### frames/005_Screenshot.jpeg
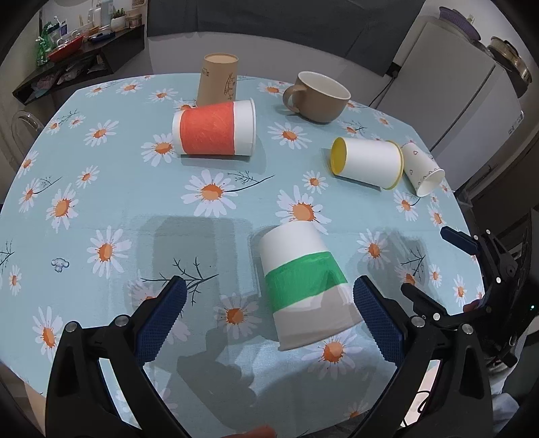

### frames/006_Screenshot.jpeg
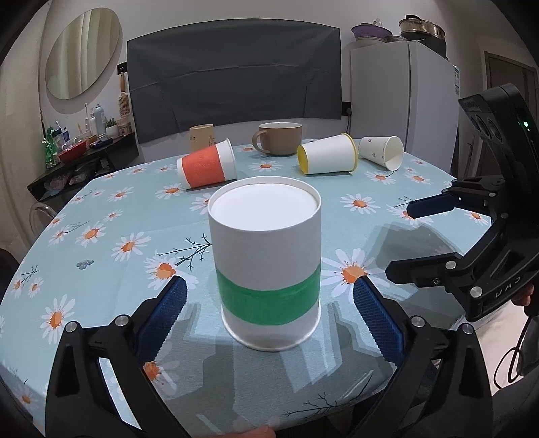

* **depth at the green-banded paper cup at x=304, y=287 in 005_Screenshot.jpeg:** 13.1 cm
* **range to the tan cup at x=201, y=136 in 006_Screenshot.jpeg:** 37.6 cm
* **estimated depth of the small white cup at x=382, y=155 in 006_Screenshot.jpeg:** 36.1 cm
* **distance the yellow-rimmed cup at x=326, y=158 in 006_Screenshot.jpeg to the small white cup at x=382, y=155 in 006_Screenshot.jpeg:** 14.0 cm
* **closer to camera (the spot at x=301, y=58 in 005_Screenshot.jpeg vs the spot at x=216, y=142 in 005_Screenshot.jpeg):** the spot at x=216, y=142 in 005_Screenshot.jpeg
